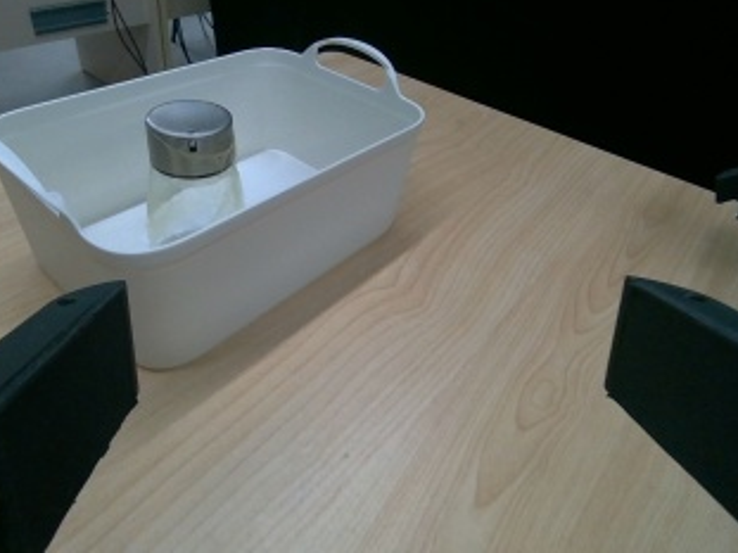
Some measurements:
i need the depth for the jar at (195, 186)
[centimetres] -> 30.5 cm or so.
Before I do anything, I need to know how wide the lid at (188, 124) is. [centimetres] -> Roughly 4.8 cm.
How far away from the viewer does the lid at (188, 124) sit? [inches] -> Depth: 11.6 in.
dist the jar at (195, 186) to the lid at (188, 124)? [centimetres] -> They're about 3.5 cm apart.
